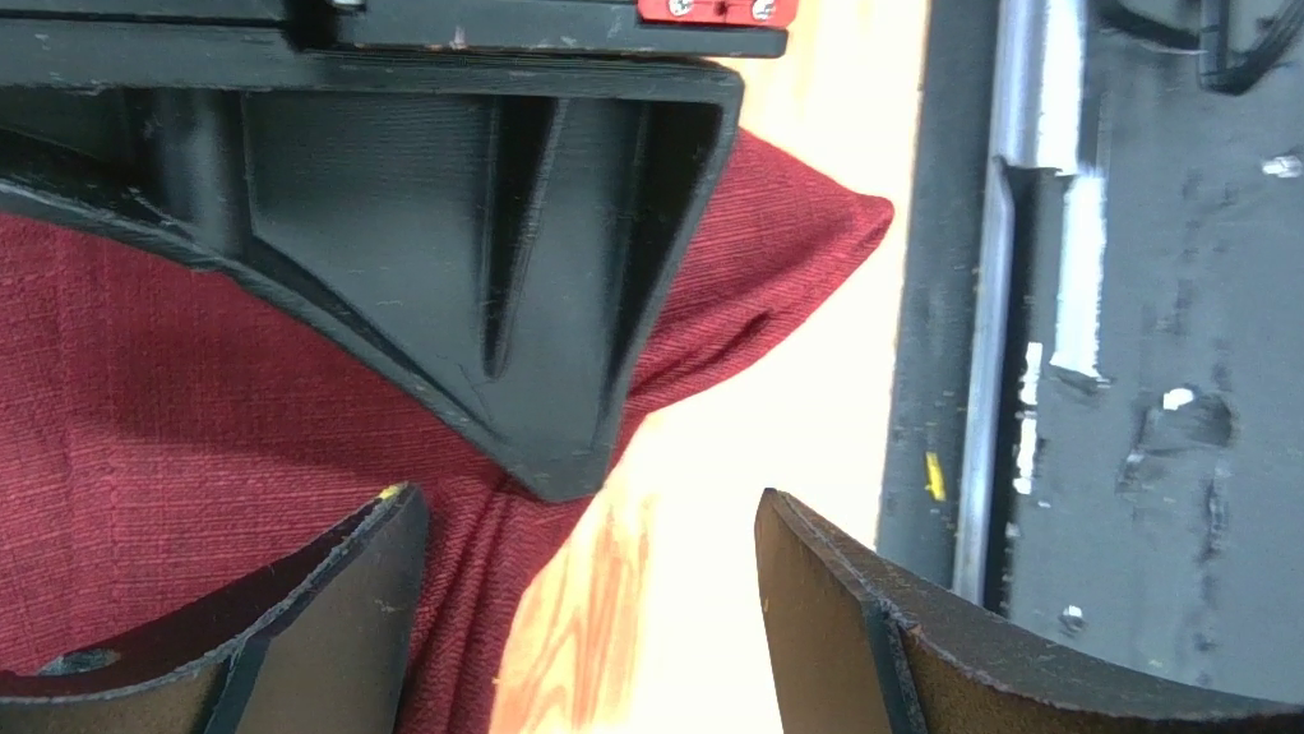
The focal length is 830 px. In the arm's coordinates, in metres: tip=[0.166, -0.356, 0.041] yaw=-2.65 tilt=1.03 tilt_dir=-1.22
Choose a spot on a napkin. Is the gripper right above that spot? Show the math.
Napkin: pixel (54, 421)
Where the gripper would land: (556, 517)
Gap right in the image ≈ -0.098 m
Gap up in the image ≈ 0.018 m
Image right, in the arm's axes = (cos(yaw), sin(yaw)) = (cos(-2.65), sin(-2.65)) = (-0.882, -0.472)
Image up, in the arm's axes = (-sin(yaw), cos(yaw)) = (0.472, -0.882)
Move = gap right · image right + gap up · image up = -0.098 · (-0.882, -0.472) + 0.018 · (0.472, -0.882) = (0.095, 0.030) m
New position = tip + move = (0.166, -0.356) + (0.095, 0.030) = (0.261, -0.326) m
Length of the move = √(0.095² + 0.030²) = 0.100 m
Lined up (within 0.02 m)? 0.100 ≥ 0.02, so no
